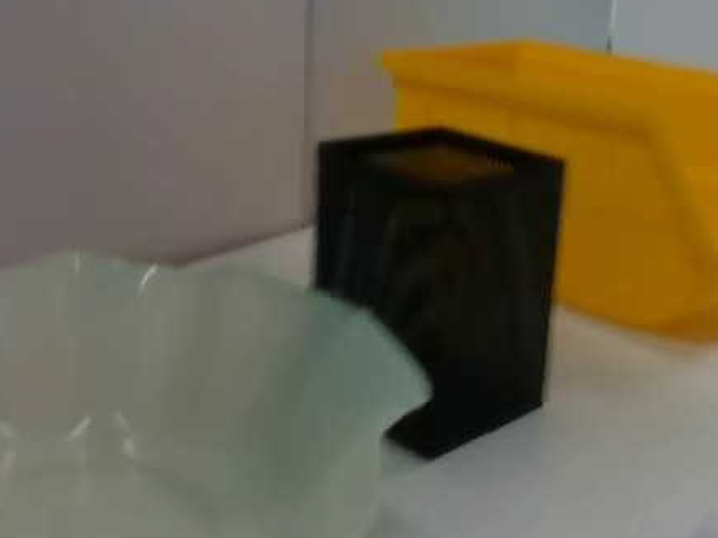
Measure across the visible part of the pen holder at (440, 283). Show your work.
Actual span ≈ 13.9 cm
Opposite edges: (431, 458), (442, 130)
Apparent span = √((442 − 431)² + (458 − 130)²) = 328 px
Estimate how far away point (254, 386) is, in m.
0.37
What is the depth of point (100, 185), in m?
0.49
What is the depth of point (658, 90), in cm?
60.1
